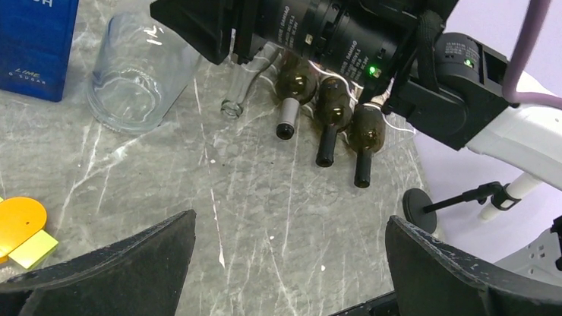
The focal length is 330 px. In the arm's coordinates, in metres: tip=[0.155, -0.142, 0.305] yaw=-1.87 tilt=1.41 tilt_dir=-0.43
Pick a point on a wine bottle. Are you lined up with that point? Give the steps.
Wine bottle: pixel (295, 86)
Going straight down, the gripper lands at: (122, 290)
Offset right in the picture ≈ 0.171 m
Offset up in the picture ≈ 0.345 m
Picture right, in the arm's axes = (cos(yaw), sin(yaw)) = (cos(-1.87), sin(-1.87)) = (-0.295, -0.956)
Picture up, in the arm's axes = (-sin(yaw), cos(yaw)) = (0.956, -0.295)
Move = offset right * picture right + offset up * picture up = 0.171 * (-0.295, -0.956) + 0.345 * (0.956, -0.295) = (0.279, -0.265) m
New position = tip + move = (0.155, -0.142) + (0.279, -0.265) = (0.434, -0.407) m
Distance to move = sqrt(0.279^2 + (-0.265)^2) = 0.385 m
Lined up (within 0.02 m)? 0.385 >= 0.02, so no
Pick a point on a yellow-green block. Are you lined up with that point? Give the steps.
Yellow-green block: pixel (32, 251)
Going straight down, the gripper lands at: (122, 290)
Offset right in the picture ≈ -0.089 m
Offset up in the picture ≈ 0.021 m
Picture right, in the arm's axes = (cos(yaw), sin(yaw)) = (cos(-1.87), sin(-1.87)) = (-0.295, -0.956)
Picture up, in the arm's axes = (-sin(yaw), cos(yaw)) = (0.956, -0.295)
Move = offset right * picture right + offset up * picture up = -0.089 * (-0.295, -0.956) + 0.021 * (0.956, -0.295) = (0.046, 0.079) m
New position = tip + move = (0.155, -0.142) + (0.046, 0.079) = (0.201, -0.063) m
Distance to move = sqrt(0.046^2 + 0.079^2) = 0.091 m
Lined up (within 0.02 m)? 0.091 >= 0.02, so no
